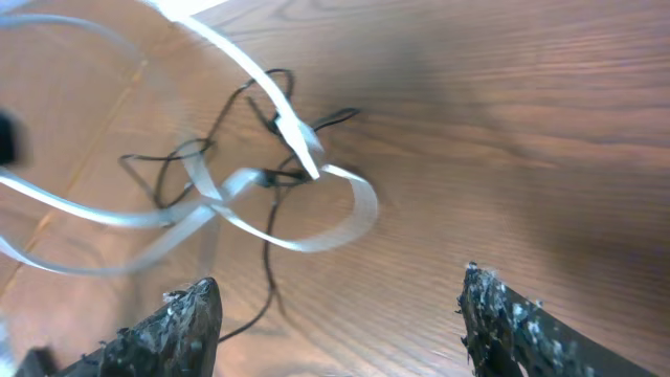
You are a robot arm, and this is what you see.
Seen from the camera, the point at (162, 283) lies at a depth of 16.7 in.
The camera is separated from the point at (68, 118) by 30.7 in.
Of the two, the point at (410, 196) and the point at (340, 21), the farther is the point at (340, 21).
In the comparison between the point at (53, 147) and the point at (162, 202), the closer to the camera is the point at (162, 202).
In the real scene, the point at (567, 154) and the point at (53, 147) are separated by 38.0 in, point to point.
The distance from the camera to the point at (567, 154) is 8.9 in.
